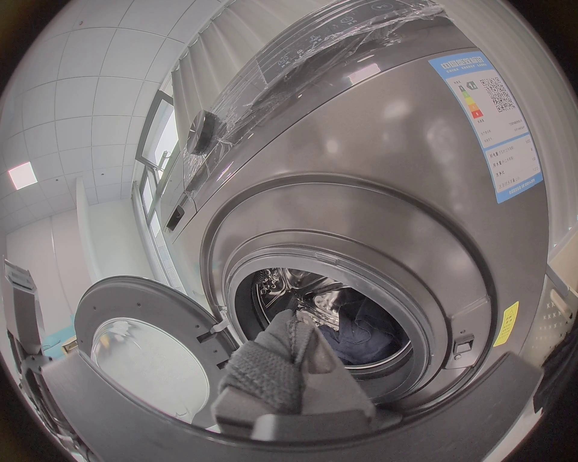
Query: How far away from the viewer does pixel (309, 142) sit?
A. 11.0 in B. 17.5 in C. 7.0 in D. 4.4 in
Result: D.
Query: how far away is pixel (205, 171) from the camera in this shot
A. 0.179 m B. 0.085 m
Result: A.
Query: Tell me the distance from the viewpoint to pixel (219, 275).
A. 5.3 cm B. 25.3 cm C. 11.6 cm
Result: B.
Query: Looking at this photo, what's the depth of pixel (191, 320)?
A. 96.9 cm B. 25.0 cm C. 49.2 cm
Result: B.
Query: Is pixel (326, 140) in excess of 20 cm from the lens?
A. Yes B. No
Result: B.
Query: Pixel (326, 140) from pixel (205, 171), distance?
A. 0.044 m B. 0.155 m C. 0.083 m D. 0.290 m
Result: B.
